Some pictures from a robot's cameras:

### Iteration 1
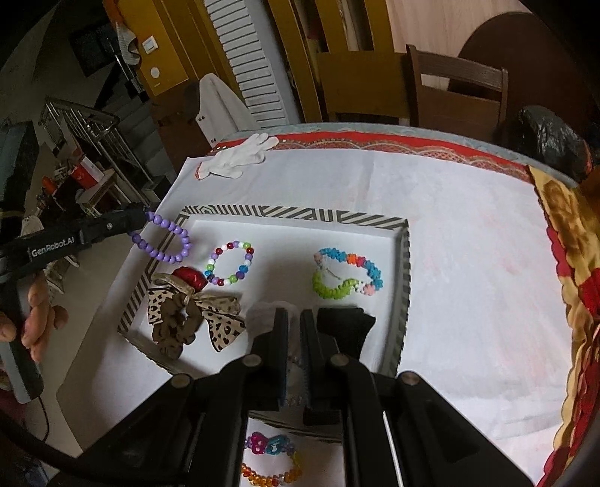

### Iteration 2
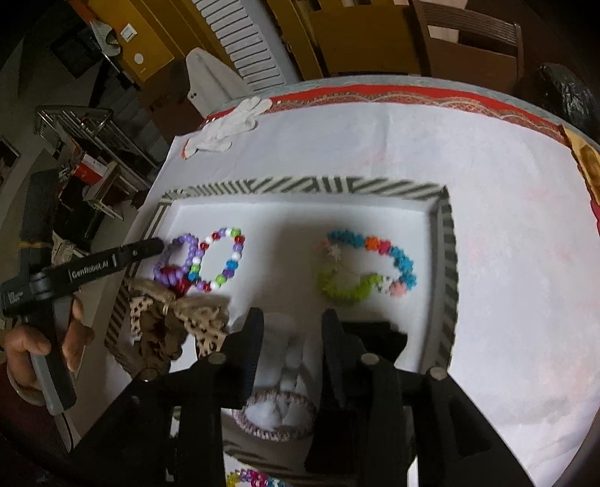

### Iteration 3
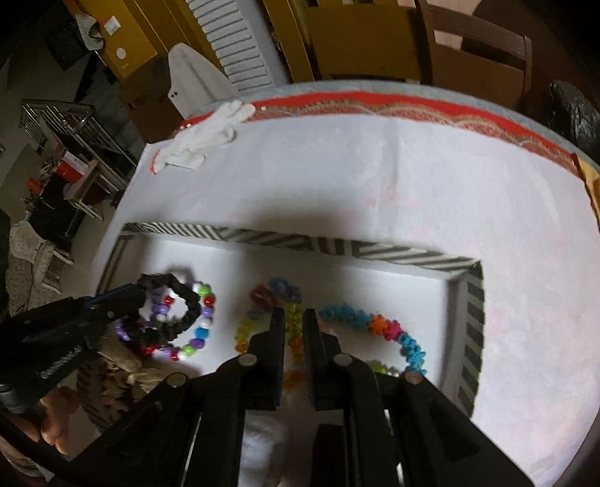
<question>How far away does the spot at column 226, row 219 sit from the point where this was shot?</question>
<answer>Approximately 22 cm.</answer>
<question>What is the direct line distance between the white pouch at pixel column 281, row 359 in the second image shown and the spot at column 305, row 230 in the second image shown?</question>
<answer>Approximately 12 cm.</answer>
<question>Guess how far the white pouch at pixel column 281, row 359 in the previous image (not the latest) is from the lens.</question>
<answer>Approximately 13 cm.</answer>
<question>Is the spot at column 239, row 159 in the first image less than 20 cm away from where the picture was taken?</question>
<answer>Nope.</answer>
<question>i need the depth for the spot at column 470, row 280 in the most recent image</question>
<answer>Approximately 11 cm.</answer>
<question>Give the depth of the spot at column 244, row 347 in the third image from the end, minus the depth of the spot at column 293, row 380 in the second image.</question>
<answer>9 cm.</answer>
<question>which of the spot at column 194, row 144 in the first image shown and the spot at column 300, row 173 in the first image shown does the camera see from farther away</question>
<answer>The spot at column 194, row 144 in the first image shown.</answer>
